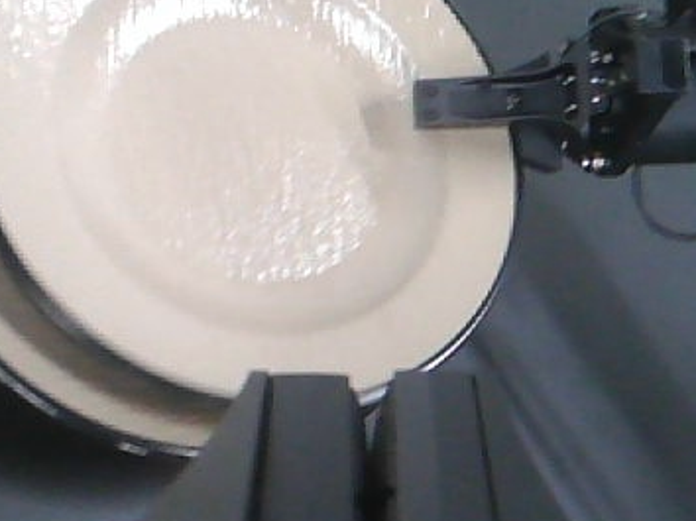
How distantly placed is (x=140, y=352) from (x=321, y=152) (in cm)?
12.6

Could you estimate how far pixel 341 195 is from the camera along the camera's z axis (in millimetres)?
401

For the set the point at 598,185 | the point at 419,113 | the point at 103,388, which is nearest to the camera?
the point at 103,388

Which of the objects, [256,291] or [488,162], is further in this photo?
[488,162]

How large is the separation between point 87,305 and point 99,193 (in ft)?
0.160

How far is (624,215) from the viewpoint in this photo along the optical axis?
0.591 metres

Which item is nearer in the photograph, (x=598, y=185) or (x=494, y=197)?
(x=494, y=197)

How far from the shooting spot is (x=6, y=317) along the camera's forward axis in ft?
1.027

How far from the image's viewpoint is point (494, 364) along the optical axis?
0.492 m

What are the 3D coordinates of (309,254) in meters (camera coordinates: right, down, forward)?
(-0.015, -0.002, 0.382)

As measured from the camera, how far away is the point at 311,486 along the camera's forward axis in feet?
0.314

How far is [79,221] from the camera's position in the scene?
0.335 metres

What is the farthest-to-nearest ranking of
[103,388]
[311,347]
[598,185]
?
[598,185]
[311,347]
[103,388]

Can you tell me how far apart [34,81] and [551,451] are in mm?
300

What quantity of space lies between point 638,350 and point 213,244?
0.939ft

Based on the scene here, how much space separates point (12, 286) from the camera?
31.7cm

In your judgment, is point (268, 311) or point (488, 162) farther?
point (488, 162)

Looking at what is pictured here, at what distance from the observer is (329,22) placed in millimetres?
424

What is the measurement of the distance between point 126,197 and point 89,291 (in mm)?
47

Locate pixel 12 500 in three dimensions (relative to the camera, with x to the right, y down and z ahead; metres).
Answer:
(-0.117, 0.084, 0.353)

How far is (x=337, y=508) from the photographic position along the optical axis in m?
0.093

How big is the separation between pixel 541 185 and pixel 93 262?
12.34 inches

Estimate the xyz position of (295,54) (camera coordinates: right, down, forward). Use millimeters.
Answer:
(-23, -89, 417)
